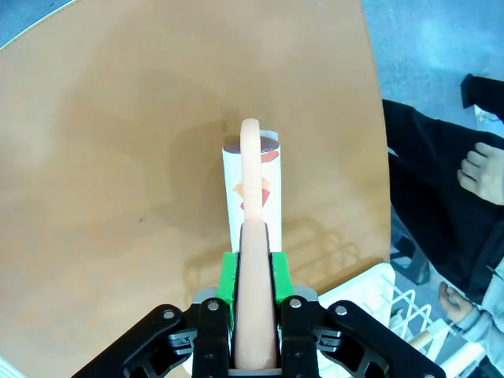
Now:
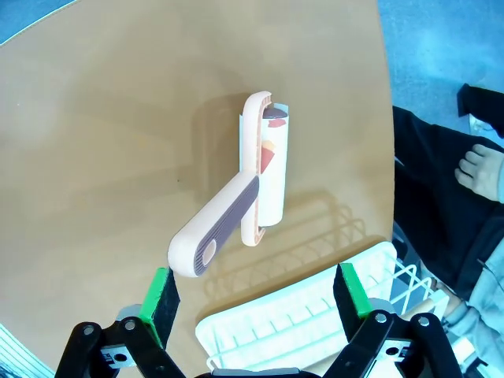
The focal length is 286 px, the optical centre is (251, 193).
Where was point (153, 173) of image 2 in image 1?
[113, 214]
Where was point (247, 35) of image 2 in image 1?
[201, 51]
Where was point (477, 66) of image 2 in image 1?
[480, 55]
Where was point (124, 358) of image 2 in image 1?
on the gripper
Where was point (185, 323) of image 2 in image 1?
hidden
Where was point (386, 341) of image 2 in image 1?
on the gripper
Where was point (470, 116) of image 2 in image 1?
[475, 107]
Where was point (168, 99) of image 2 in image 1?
[119, 135]
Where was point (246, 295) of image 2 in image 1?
hidden
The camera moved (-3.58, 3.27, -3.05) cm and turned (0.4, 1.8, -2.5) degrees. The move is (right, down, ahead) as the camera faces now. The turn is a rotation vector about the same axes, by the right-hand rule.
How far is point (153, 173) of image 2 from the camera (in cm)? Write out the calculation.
In image 1: (113, 214)
Lens distortion: too large to triangulate
Estimated depth ≈ 25.5 cm
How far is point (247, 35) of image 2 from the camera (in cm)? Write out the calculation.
In image 1: (201, 51)
Lens distortion: too large to triangulate
Estimated depth ≈ 22.8 cm
